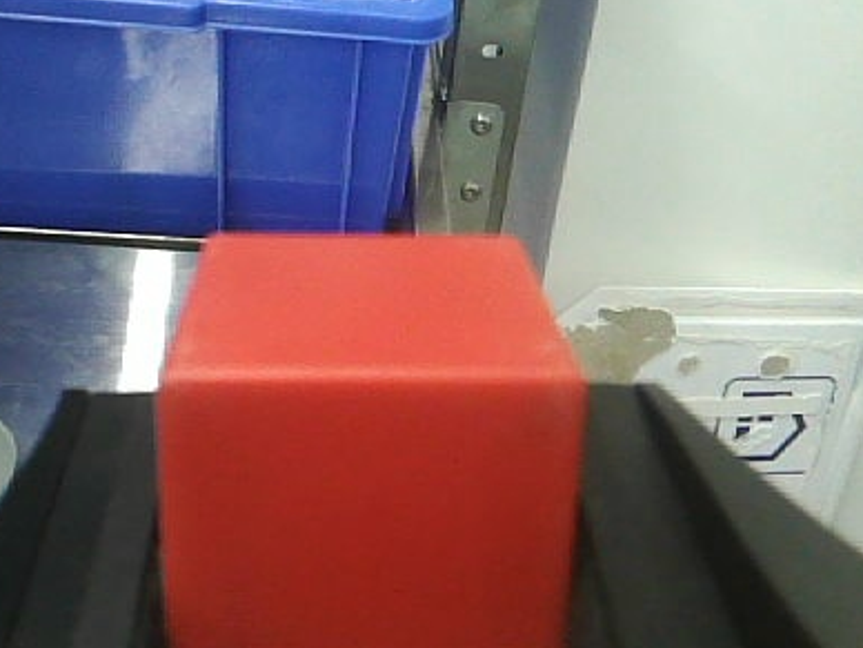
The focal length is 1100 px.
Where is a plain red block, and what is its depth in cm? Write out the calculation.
Location: (370, 424)
Edges: (161, 484), (577, 484)
Apparent span = 577 - 161 = 416 px
True span ≈ 3.1 cm
Depth = focal length · true span / apparent span = 1100 · 3.1 / 416 = 8.2 cm
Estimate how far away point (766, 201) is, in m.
0.83
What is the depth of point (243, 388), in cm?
7.8
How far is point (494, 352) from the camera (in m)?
0.08
